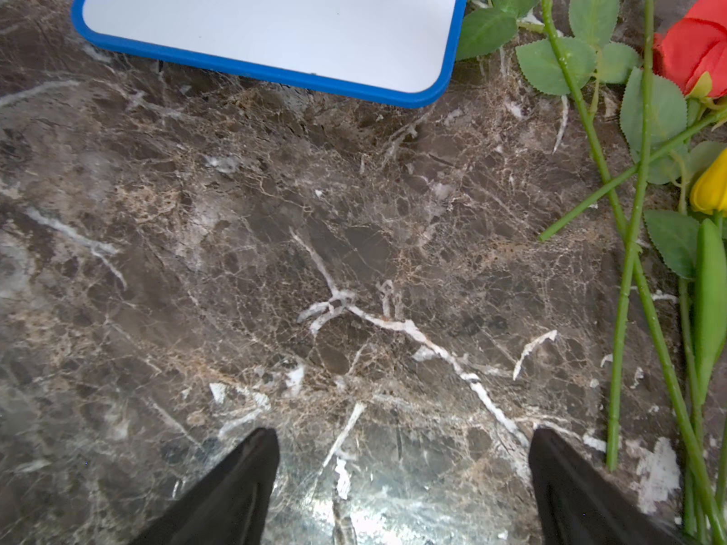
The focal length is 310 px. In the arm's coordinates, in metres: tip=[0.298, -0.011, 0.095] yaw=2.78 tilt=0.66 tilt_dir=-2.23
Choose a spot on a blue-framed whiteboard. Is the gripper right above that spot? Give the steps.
Blue-framed whiteboard: pixel (371, 50)
Spot straight below the gripper: (370, 388)
Error right in the image: about -0.006 m
Error up in the image: about 0.170 m
Image right, in the arm's axes = (cos(yaw), sin(yaw)) = (cos(2.78), sin(2.78)) = (-0.935, 0.354)
Image up, in the arm's axes = (-sin(yaw), cos(yaw)) = (-0.354, -0.935)
Move = error right * image right + error up * image up = -0.006 * (-0.935, 0.354) + 0.170 * (-0.354, -0.935) = (-0.055, -0.161) m
Target = tip + move = (0.298, -0.011) + (-0.055, -0.161) = (0.243, -0.172) m
Length of the move = sqrt((-0.055)^2 + (-0.161)^2) = 0.170 m
Lined up (within 0.02 m)? 0.170 >= 0.02, so no
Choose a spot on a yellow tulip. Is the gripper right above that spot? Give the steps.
Yellow tulip: pixel (726, 190)
Spot straight below the gripper: (370, 388)
Error right in the image: about 0.231 m
Error up in the image: about 0.116 m
Image right, in the arm's axes = (cos(yaw), sin(yaw)) = (cos(2.78), sin(2.78)) = (-0.935, 0.354)
Image up, in the arm's axes = (-sin(yaw), cos(yaw)) = (-0.354, -0.935)
Move = error right * image right + error up * image up = 0.231 * (-0.935, 0.354) + 0.116 * (-0.354, -0.935) = (-0.257, -0.027) m
Target = tip + move = (0.298, -0.011) + (-0.257, -0.027) = (0.041, -0.038) m
Length of the move = sqrt((-0.257)^2 + (-0.027)^2) = 0.258 m
Lined up (within 0.02 m)? 0.258 >= 0.02, so no
